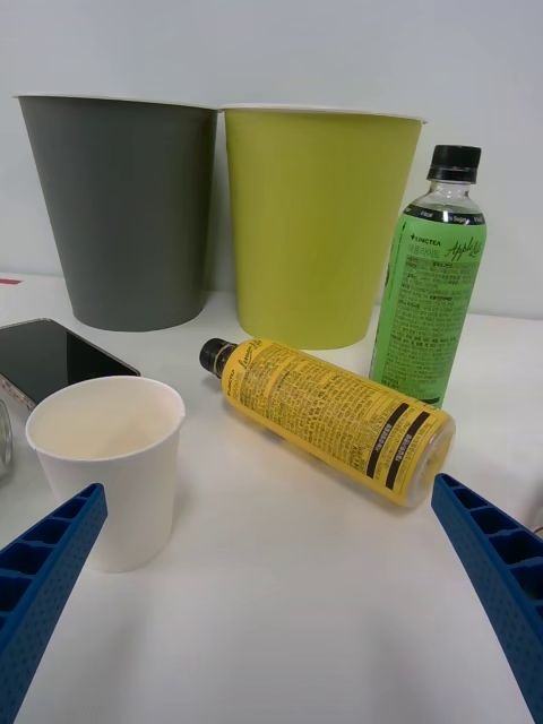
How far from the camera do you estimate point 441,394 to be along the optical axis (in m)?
0.356

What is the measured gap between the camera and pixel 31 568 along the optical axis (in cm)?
11.4

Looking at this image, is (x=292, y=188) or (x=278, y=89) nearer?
(x=292, y=188)

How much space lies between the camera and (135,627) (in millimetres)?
203

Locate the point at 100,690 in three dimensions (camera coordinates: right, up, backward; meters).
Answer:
(-0.069, -0.134, -0.179)

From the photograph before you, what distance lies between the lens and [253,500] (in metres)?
0.279

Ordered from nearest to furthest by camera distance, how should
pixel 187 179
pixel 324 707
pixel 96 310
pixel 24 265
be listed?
pixel 324 707
pixel 187 179
pixel 96 310
pixel 24 265

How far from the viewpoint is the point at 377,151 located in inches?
15.10

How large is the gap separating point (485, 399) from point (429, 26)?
40.0 centimetres

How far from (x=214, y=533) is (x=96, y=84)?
0.553 m

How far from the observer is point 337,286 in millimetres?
449

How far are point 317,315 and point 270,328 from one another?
53 millimetres

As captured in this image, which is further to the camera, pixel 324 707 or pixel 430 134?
pixel 430 134

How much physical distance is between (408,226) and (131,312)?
0.310 meters

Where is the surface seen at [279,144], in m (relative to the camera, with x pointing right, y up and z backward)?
(0.009, 0.188, -0.379)

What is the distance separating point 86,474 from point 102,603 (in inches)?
2.93

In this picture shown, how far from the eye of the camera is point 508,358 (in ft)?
1.612

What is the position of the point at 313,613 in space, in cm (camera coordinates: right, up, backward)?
(2.1, -12.2, -21.4)

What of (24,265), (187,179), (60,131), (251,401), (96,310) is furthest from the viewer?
(24,265)

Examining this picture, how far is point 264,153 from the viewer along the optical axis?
39.2 cm

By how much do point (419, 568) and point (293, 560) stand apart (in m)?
0.069

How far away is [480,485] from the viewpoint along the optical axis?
30.2 centimetres

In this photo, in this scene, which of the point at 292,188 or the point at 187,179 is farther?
the point at 187,179
